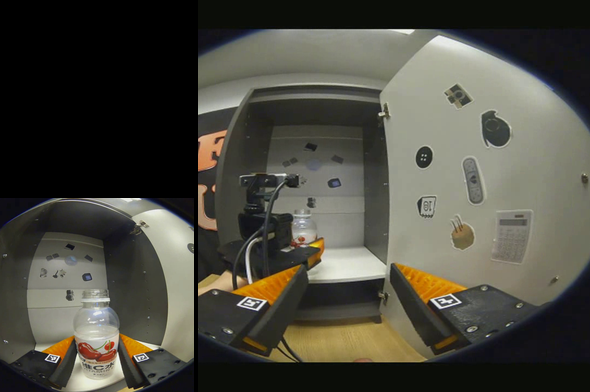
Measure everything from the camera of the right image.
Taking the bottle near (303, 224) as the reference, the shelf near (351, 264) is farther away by 4.7 inches.
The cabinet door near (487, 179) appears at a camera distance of 6.1 inches.
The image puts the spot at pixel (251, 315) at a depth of 1.6 inches.
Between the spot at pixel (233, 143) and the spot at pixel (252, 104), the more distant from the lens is the spot at pixel (252, 104).
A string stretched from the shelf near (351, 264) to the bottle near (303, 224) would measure 8.3 inches.
